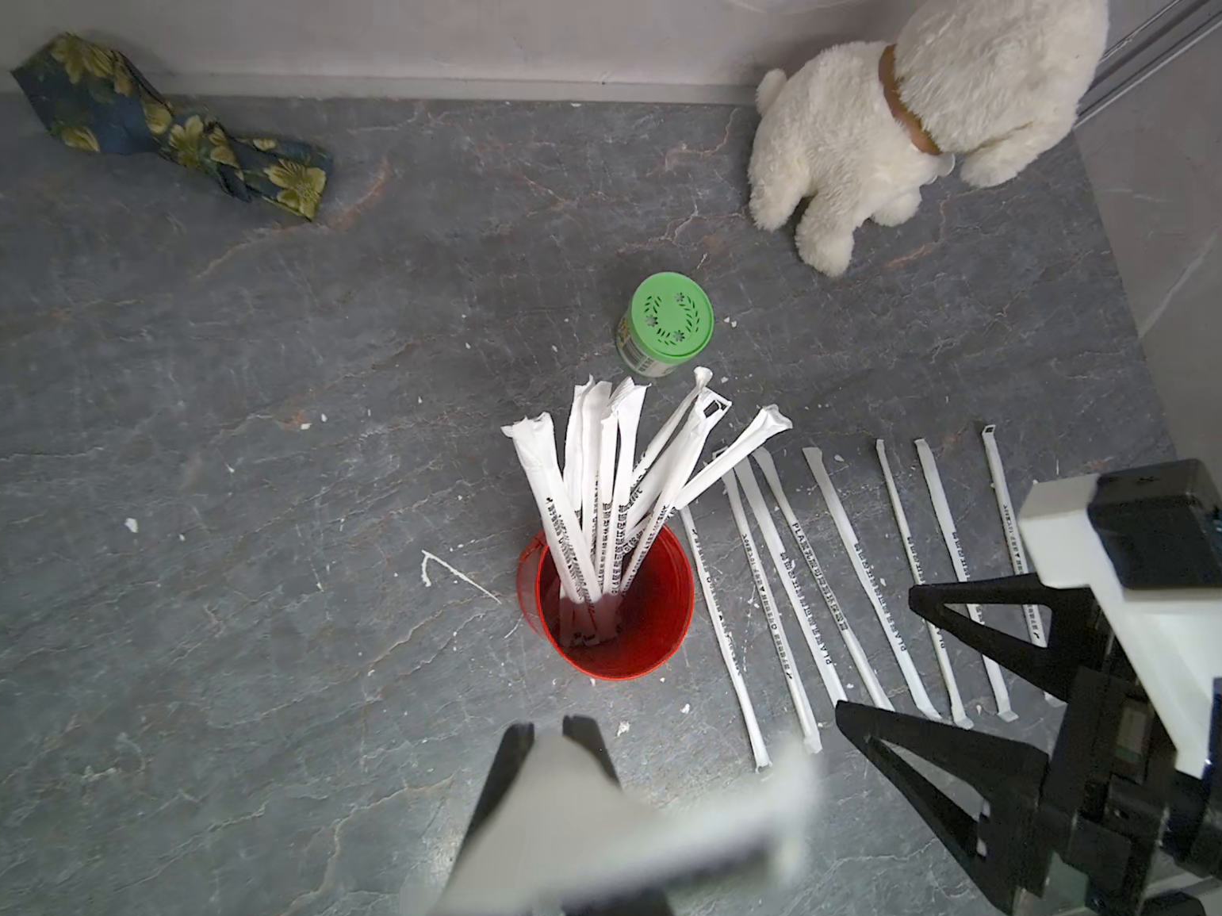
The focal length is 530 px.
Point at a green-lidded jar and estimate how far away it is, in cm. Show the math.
Position in the image: (664, 328)
Edge pixels: (638, 288), (686, 361)
Apparent size = sqrt((686 - 638)**2 + (361 - 288)**2) = 87 px
Actual size ~ 6.5 cm
Depth = focal length * actual size / apparent size = 530 * 6.5 / 87 = 39.6 cm
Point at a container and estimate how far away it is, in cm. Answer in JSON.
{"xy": [659, 599], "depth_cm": 34.3}
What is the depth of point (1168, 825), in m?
0.181
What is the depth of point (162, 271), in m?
0.407
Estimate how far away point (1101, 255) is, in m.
0.579
